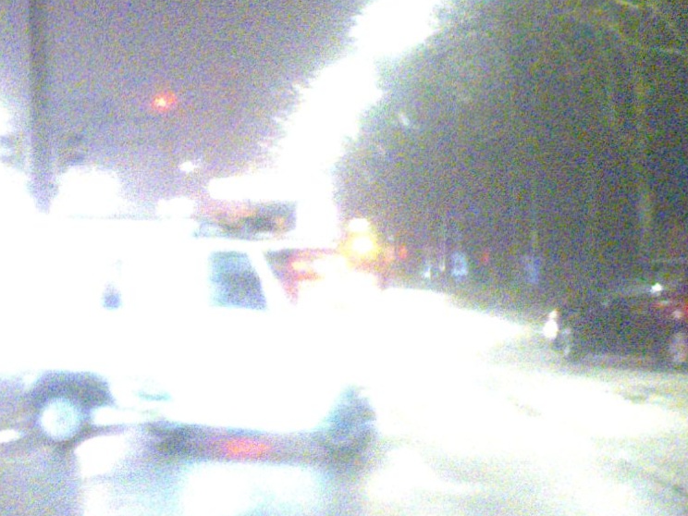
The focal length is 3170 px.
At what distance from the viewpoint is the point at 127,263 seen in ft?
77.0

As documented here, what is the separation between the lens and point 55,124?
45403 millimetres

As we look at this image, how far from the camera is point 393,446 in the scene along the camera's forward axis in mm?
23407

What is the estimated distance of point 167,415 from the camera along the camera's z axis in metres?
24.0

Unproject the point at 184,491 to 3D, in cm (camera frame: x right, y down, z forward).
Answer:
(-118, 172, 2343)

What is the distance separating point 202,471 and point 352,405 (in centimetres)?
121

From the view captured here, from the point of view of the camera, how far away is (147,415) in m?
24.0

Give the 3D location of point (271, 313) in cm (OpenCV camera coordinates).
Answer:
(-52, 40, 2286)

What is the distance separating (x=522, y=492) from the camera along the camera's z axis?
19520mm

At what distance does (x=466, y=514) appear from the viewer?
1806 cm

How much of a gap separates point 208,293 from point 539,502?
5.00 meters

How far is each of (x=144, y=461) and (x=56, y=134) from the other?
22170 millimetres

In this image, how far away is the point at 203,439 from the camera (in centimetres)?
2348

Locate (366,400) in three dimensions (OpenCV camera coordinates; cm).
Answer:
(16, 104, 2319)

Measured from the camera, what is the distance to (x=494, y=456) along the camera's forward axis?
2272 cm
